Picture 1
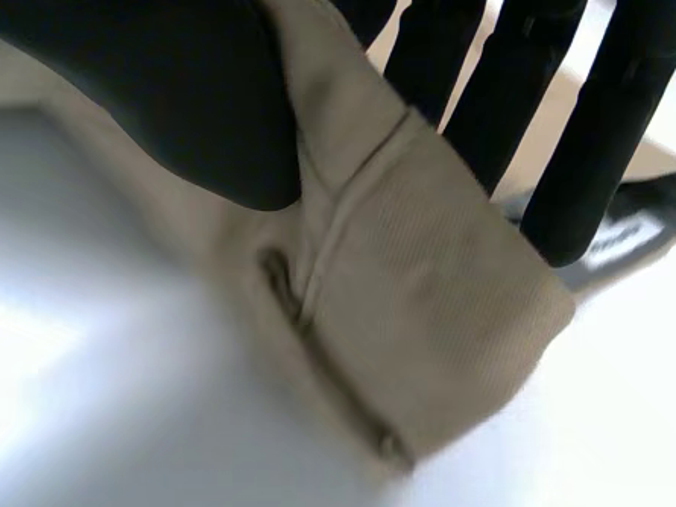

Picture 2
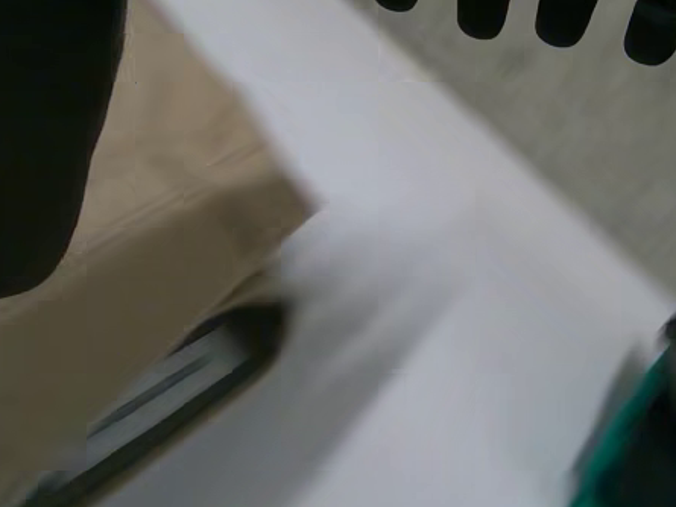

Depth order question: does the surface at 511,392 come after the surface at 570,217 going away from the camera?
nope
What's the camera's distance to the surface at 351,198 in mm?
About 354 millimetres.
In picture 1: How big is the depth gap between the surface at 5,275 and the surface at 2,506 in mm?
That's about 33 millimetres.
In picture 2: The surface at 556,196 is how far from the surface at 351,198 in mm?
Just about 316 millimetres.
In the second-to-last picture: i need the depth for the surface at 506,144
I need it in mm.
Depth: 136 millimetres.
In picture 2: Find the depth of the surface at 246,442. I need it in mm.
Depth: 209 millimetres.
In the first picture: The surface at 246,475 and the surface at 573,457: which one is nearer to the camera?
The surface at 246,475 is closer to the camera.
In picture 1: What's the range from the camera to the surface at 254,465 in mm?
About 163 millimetres from the camera.
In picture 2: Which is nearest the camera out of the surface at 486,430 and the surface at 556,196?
The surface at 486,430 is closer.
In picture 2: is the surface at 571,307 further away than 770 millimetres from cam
nope
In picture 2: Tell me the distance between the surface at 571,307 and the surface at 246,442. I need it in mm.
About 296 millimetres.
